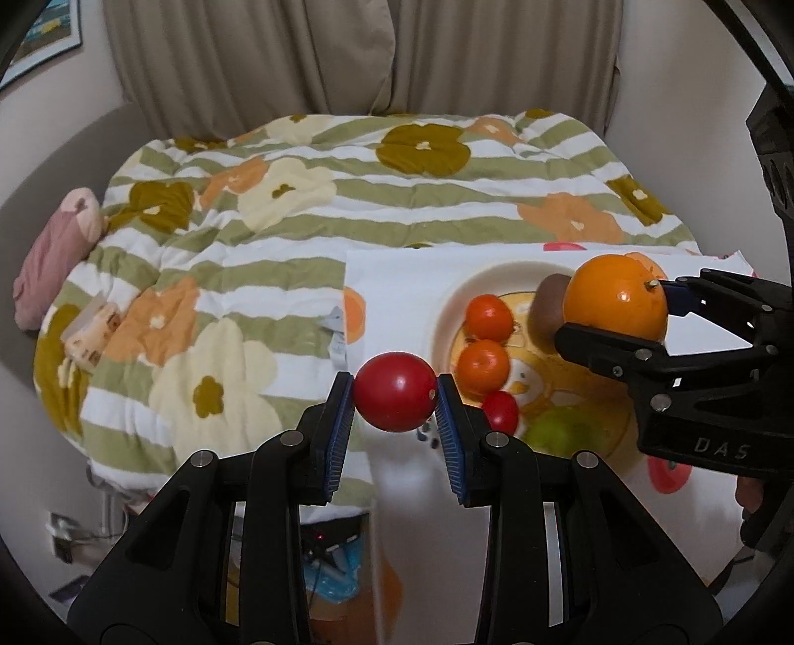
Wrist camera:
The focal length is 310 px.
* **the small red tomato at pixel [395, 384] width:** 3.0 cm.
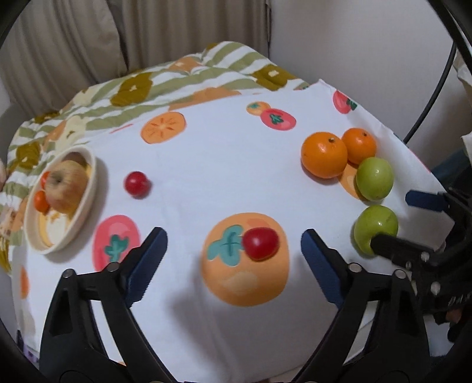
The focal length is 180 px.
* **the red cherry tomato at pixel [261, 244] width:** 3.4 cm.
